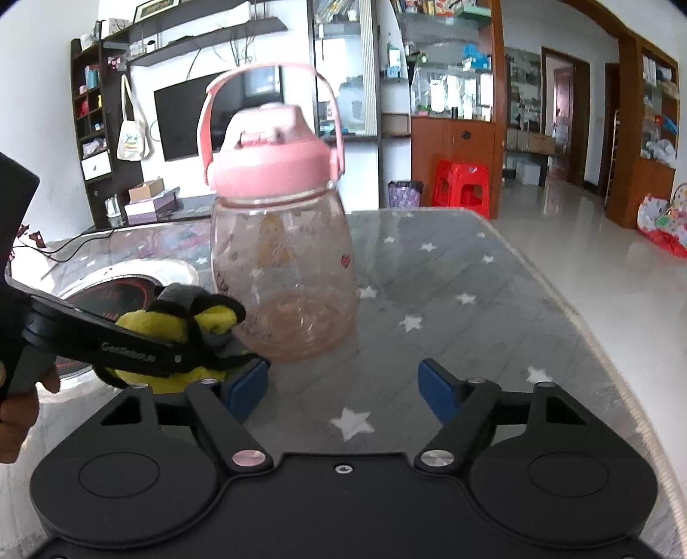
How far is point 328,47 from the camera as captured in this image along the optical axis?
1.587 meters

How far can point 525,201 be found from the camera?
9.551ft

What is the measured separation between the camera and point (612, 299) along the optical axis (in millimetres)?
1444

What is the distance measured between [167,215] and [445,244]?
2106 millimetres

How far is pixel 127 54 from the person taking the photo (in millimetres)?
1608

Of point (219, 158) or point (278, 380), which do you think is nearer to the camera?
point (219, 158)

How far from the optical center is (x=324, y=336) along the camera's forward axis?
26.0 centimetres

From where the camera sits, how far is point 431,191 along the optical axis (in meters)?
2.232

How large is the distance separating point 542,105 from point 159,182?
466.0 cm

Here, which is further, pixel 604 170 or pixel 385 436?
pixel 604 170

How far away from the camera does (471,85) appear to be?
2033 mm

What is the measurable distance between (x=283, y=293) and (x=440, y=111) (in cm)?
246.8

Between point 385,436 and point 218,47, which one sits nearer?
point 385,436

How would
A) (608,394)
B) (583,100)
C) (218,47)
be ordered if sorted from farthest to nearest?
(583,100) → (218,47) → (608,394)

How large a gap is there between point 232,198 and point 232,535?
202mm

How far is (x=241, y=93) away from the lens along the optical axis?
6.275ft

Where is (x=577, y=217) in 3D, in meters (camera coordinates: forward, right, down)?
(2.560, 2.333, -0.678)

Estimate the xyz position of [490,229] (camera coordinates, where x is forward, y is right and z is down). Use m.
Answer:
(0.500, 0.246, -0.094)

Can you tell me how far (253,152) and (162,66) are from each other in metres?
2.643

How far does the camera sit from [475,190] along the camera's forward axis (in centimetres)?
199.5

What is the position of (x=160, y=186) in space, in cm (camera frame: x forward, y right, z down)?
(223.1, -149.7, -80.7)

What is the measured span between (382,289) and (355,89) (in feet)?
5.916

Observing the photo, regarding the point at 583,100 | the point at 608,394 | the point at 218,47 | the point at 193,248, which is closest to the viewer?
the point at 608,394
